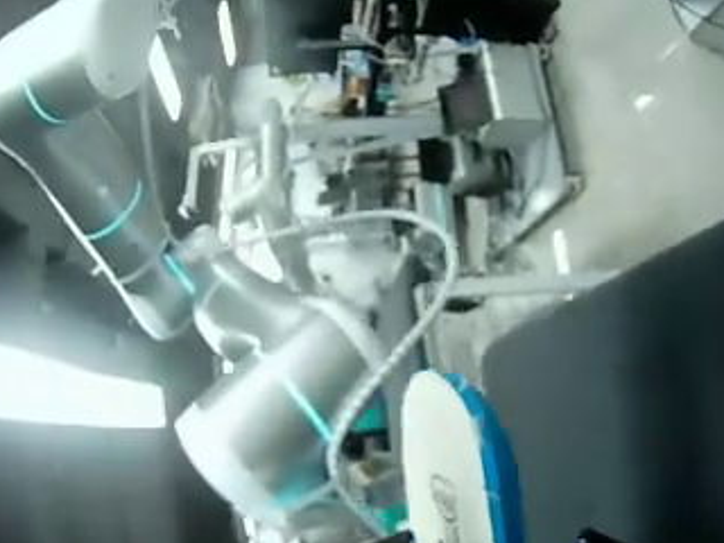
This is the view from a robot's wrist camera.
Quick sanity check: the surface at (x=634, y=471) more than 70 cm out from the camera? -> no
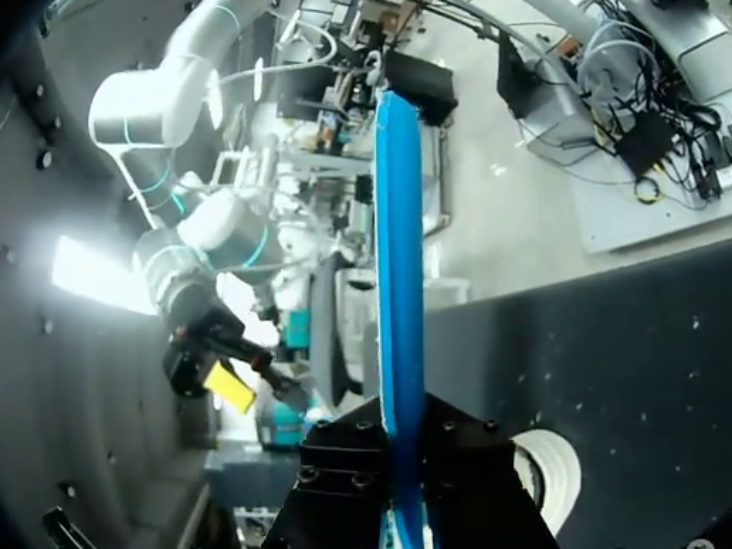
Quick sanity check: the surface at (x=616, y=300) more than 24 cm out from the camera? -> no
